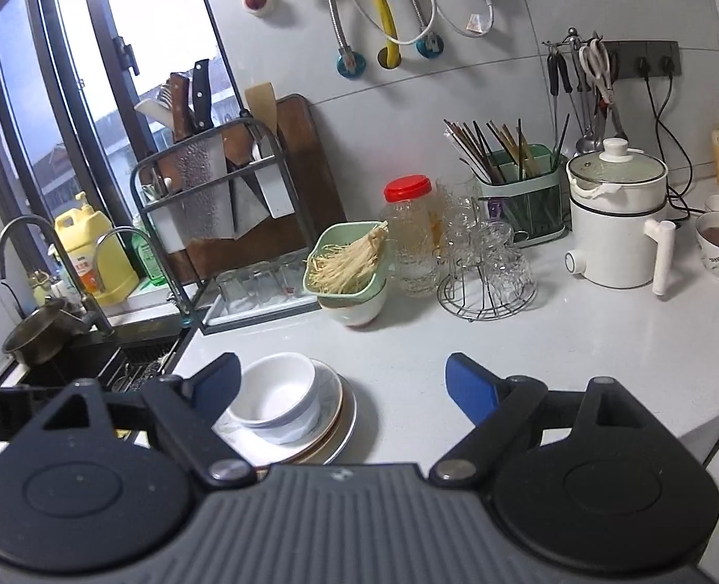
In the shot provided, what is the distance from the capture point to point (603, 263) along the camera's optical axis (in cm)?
51.3

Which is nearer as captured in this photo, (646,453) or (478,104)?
(646,453)

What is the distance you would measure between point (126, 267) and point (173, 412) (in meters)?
1.118

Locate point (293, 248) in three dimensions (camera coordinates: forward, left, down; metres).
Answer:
(0.759, 0.132, -0.087)

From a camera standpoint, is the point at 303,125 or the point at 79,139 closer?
the point at 303,125

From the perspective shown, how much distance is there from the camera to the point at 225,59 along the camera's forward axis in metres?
0.636

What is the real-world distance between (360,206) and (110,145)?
774 millimetres

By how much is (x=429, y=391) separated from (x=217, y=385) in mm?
411

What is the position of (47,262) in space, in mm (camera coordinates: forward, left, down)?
(1097, 1182, -88)

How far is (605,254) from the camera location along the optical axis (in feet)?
1.641

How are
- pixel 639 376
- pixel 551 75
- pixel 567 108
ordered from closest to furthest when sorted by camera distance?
pixel 639 376 → pixel 551 75 → pixel 567 108

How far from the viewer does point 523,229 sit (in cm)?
69.0

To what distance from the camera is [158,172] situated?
620mm

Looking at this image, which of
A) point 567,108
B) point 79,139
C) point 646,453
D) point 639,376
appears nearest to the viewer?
point 646,453

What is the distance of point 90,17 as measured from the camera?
2.095 feet

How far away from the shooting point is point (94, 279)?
0.893 metres

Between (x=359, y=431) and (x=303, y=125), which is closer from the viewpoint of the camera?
(x=359, y=431)

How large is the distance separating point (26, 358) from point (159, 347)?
53.0cm

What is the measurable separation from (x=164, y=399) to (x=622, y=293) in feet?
2.071

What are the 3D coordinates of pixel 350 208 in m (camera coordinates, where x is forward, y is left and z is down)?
(0.793, 0.017, -0.175)

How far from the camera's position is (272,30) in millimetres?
604

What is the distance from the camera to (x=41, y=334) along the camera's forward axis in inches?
32.88

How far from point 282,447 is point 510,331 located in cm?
35.0
